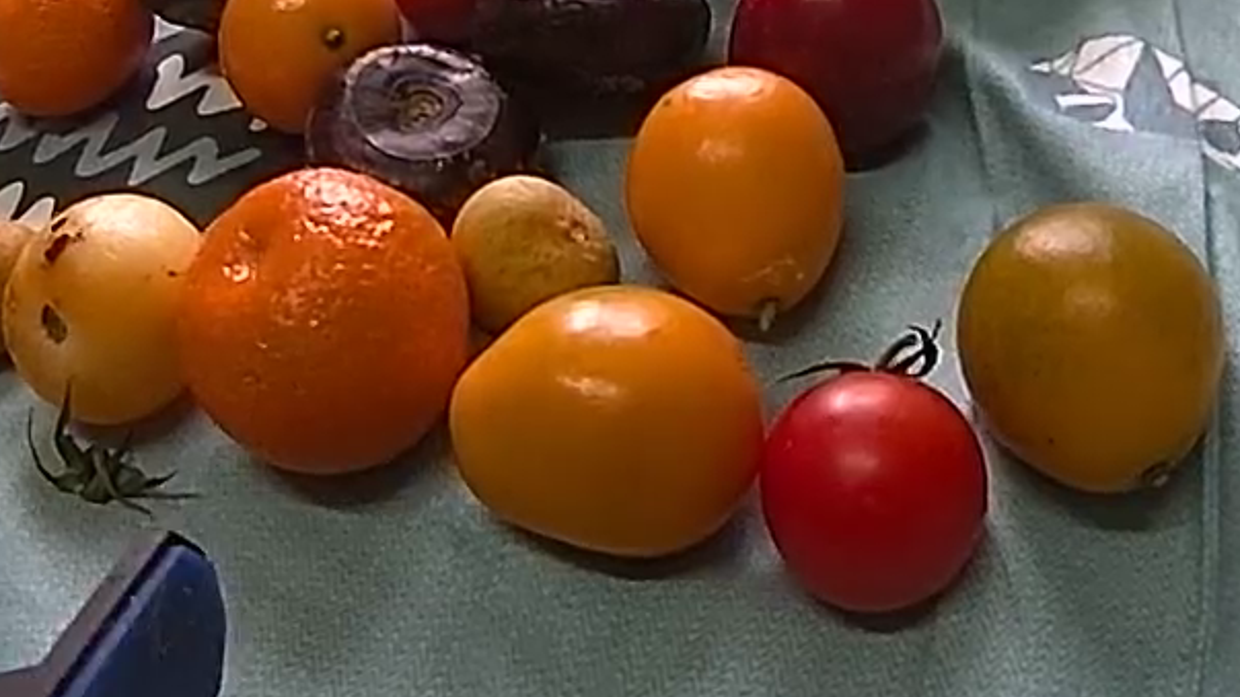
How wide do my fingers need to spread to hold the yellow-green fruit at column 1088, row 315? 3.6 centimeters
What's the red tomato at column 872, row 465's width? 2.9 centimeters
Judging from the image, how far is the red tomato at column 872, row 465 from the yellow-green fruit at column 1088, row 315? 3.5 centimeters
